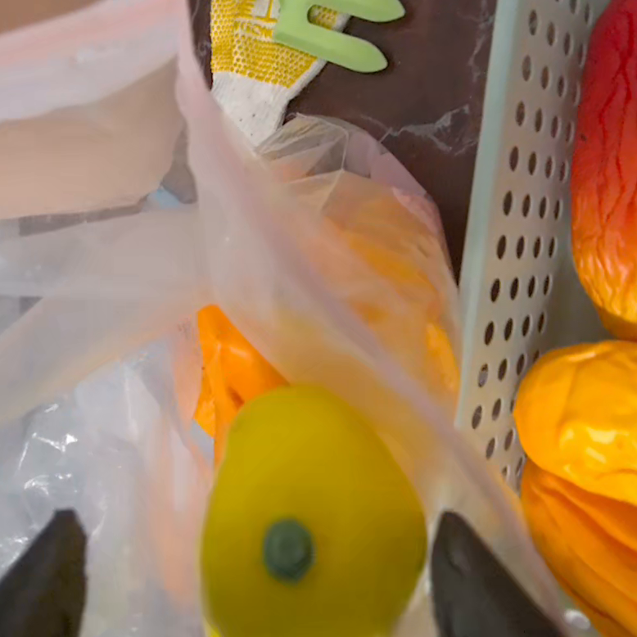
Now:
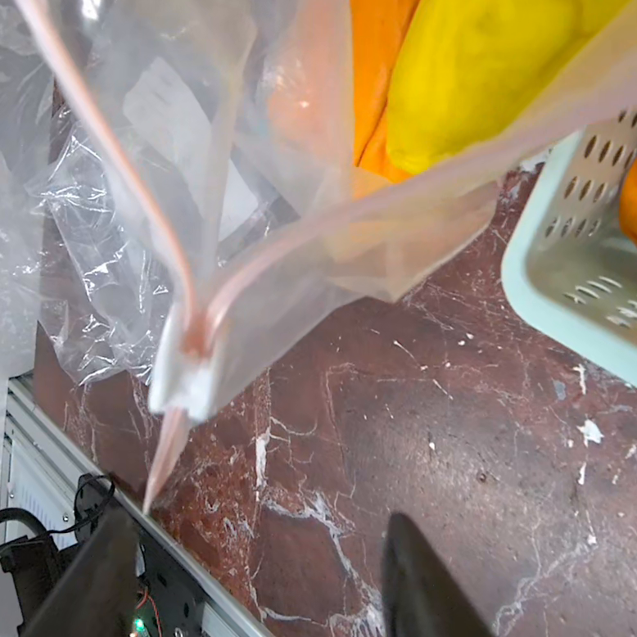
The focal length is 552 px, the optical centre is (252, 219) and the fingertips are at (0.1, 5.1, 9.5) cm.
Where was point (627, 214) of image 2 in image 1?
[533, 532]
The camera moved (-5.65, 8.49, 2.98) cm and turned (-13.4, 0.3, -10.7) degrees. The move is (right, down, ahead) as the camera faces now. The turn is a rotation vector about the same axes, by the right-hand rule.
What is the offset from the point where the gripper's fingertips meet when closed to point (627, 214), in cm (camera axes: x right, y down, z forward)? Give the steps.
Match in image 1: (533, 532)
Lens distortion: small, but non-square pixels can throw off triangulation
Depth ≈ 22.0 cm
Right of the camera = (x − centre x) × depth / focal length = (627 − 252) × 22.0 / 552 = 14.9 cm
Down from the camera = (y − centre y) × depth / focal length = (214 − 219) × 22.0 / 552 = -0.2 cm
Offset = (right, down, depth) − fingertips = (14.9, -0.2, 22.0) − (0.1, 5.1, 9.5) = (14.8, -5.3, 12.5) cm
Would the fingertips close on that exact spot? no
